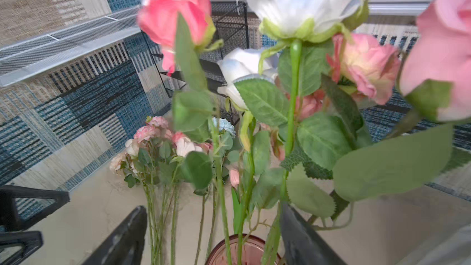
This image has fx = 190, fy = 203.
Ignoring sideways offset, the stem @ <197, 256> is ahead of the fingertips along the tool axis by 17.3 centimeters.
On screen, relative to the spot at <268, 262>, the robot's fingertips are higher.
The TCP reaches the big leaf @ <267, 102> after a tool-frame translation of 4.5 centimeters right, 2.3 centimeters up and 8.4 centimeters forward.
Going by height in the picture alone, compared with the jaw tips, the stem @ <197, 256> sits lower.
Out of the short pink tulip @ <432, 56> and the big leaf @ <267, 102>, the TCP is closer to the big leaf.
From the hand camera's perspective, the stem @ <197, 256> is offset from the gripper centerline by 36.0 centimeters down.
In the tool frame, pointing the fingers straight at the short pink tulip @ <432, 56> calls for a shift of 10.6 centimeters right and 6.9 centimeters up.
